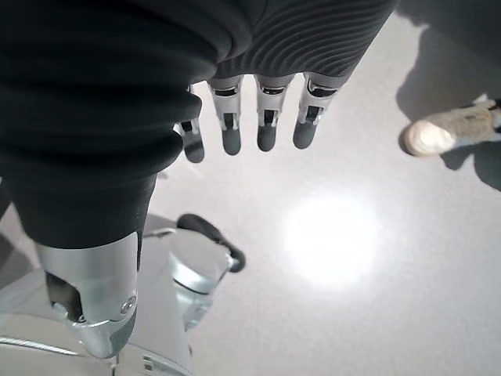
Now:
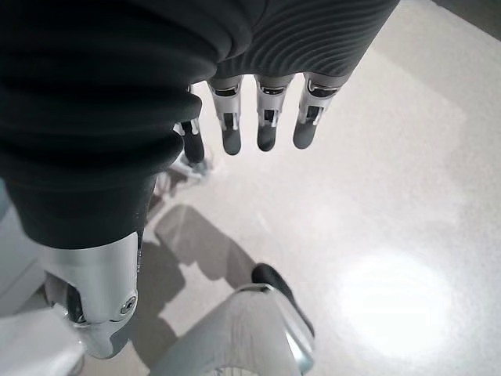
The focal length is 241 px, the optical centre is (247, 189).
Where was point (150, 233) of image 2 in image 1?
hidden
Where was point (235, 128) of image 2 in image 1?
on the gripper
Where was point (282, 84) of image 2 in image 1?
on the gripper
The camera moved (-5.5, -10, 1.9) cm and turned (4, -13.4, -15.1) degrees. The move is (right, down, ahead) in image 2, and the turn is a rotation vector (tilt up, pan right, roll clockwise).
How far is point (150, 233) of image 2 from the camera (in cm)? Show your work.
Same point in image 1: hidden, so can't triangulate
Depth: about 71.1 cm
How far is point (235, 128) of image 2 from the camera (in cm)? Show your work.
Same point in image 1: it moves with the camera, so can't triangulate
Depth: about 16.1 cm
